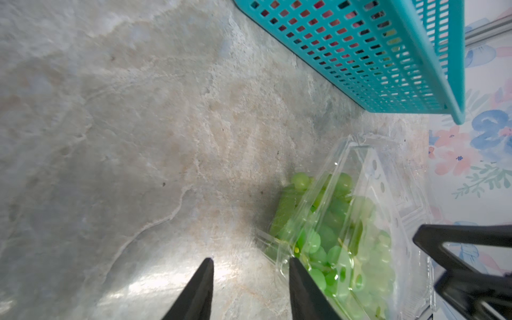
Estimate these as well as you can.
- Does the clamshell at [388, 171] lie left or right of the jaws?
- right
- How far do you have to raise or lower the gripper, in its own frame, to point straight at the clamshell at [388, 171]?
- 3.3 in down
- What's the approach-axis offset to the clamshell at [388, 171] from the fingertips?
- around 9.7 in
